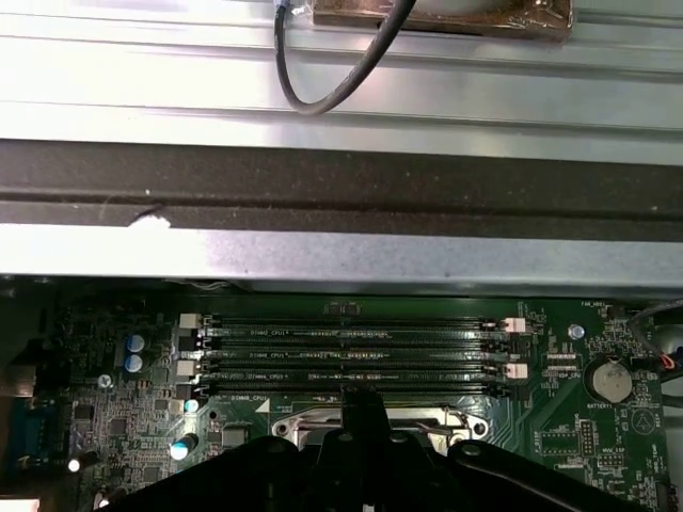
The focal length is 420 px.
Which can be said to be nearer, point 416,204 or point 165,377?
point 416,204

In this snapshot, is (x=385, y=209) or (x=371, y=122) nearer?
(x=385, y=209)

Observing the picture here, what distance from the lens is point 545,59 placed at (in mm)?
266

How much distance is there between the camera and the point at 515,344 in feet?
0.646

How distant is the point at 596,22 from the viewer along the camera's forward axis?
0.270 m

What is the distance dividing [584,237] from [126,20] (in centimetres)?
29.0

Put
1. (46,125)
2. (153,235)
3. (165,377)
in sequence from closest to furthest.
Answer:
(153,235) < (165,377) < (46,125)

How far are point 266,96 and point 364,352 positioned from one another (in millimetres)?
161

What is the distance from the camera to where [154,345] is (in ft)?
0.665

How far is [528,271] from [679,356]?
0.237 meters

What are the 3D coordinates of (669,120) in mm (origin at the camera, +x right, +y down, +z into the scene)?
(210, -92, 266)

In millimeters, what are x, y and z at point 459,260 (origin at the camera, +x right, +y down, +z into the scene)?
(17, 0, 61)

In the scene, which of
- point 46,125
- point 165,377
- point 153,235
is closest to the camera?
point 153,235

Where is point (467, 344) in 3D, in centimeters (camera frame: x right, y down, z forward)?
(6.4, 4.0, 21.0)

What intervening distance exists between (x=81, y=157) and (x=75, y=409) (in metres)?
0.182

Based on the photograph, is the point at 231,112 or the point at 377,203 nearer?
the point at 377,203

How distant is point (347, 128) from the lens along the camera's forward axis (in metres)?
0.255

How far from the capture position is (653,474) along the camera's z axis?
20.9 centimetres

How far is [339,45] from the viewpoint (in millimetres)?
259

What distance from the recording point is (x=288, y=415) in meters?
0.202

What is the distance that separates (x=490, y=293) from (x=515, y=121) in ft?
0.392

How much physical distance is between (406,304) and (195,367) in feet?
0.343

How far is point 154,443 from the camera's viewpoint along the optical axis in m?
0.197
